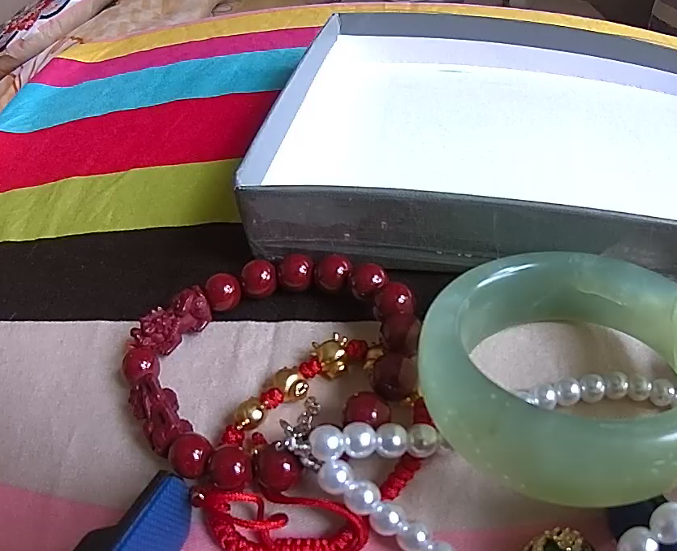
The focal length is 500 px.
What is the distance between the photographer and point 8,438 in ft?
0.426

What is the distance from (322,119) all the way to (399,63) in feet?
0.250

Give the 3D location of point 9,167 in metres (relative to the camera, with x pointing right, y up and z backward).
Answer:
(-0.202, 0.071, -0.253)

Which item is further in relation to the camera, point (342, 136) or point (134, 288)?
point (342, 136)

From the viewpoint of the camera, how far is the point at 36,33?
0.661 m

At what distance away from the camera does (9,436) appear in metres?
0.130

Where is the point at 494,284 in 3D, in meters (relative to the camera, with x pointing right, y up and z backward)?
(0.040, -0.002, -0.125)

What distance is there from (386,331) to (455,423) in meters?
0.039

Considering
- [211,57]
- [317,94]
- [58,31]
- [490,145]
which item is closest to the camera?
[490,145]

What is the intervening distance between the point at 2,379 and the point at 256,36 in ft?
0.917

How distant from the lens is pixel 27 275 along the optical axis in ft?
0.595

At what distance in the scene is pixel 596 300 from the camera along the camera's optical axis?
125 millimetres

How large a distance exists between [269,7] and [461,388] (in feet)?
3.048

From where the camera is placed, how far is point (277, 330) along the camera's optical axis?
14.7cm

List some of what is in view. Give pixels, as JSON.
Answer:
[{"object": "pale green bangle", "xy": [575, 387]}]

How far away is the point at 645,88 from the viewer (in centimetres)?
24.0

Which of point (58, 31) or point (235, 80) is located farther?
point (58, 31)

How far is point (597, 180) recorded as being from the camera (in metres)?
0.181
